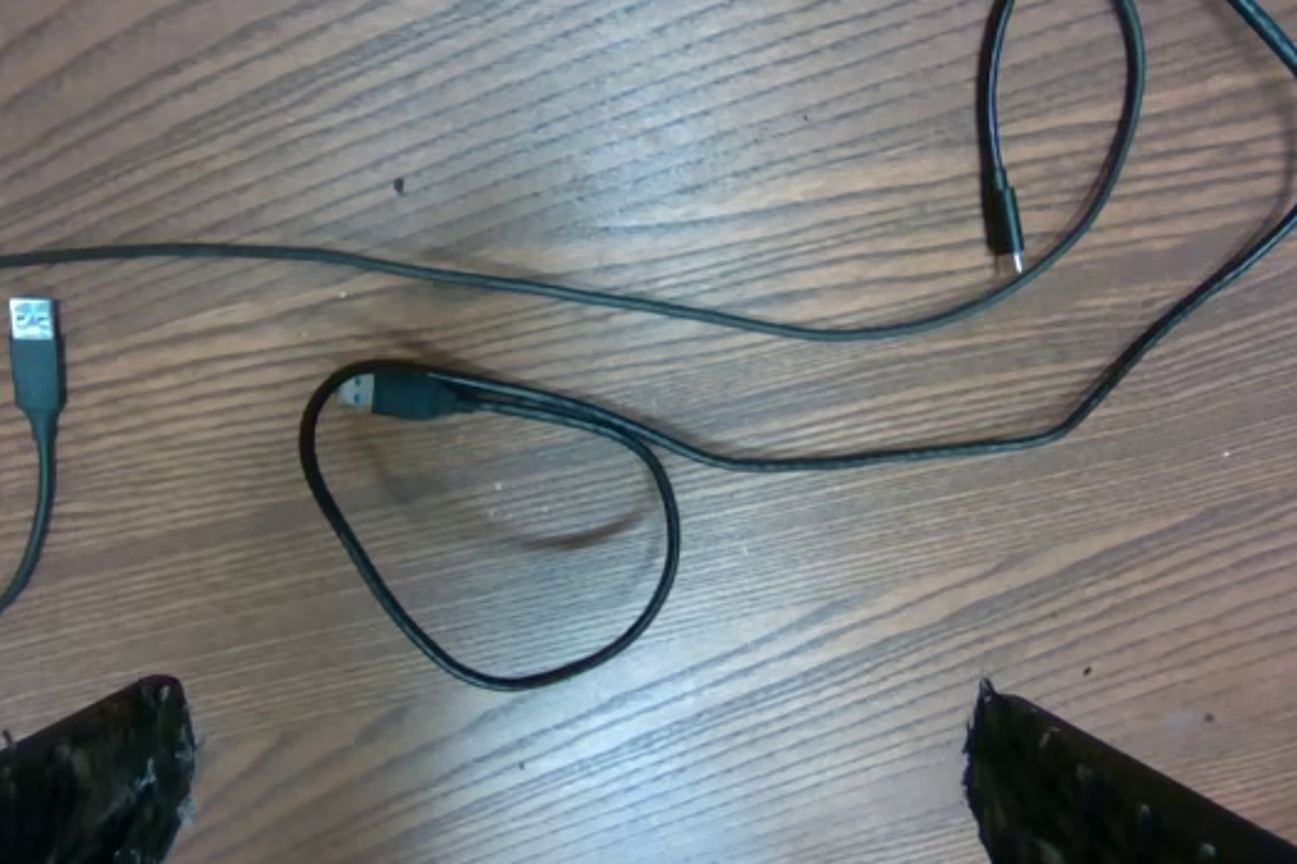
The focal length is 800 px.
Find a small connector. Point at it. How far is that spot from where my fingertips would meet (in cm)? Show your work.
Where the fingertips would meet: pixel (585, 727), depth ≈ 9.5 cm
Small connector: pixel (35, 323), depth ≈ 26.6 cm
Forward = object depth − fingertip depth = 26.6 − 9.5 = 17.1 cm
Right of the fingertips ≈ -18.6 cm
Down from the fingertips ≈ -7.4 cm
Straight-line distance = √(forward² + right² + down²) = √(17.1² + (-18.6)² + (-7.4)²) = 26.3 cm
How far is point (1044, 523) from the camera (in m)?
0.319
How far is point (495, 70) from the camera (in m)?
0.264
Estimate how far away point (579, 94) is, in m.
0.268
